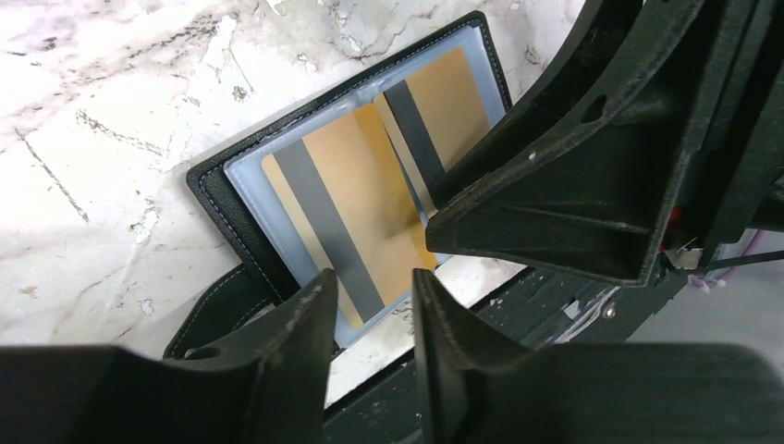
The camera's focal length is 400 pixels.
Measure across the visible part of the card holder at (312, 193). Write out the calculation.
Physical size ≈ 9.3 cm
Edges: (330, 91), (430, 267)
Apparent size = √((430 − 330)² + (267 − 91)²) = 202 px
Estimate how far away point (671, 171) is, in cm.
11.5
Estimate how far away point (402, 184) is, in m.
0.180
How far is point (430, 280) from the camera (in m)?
0.127
